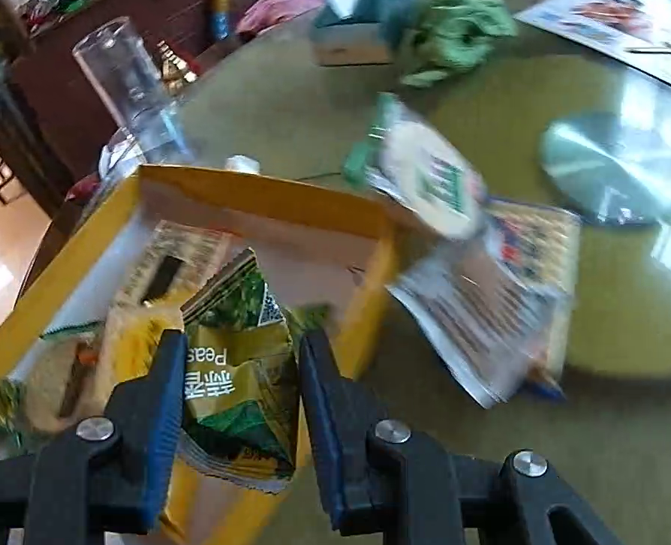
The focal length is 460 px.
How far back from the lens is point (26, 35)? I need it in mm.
914

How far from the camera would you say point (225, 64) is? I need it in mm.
523

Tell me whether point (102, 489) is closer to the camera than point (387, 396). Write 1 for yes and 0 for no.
1

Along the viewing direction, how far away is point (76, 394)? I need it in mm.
242

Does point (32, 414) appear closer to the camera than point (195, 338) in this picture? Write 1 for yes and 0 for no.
0

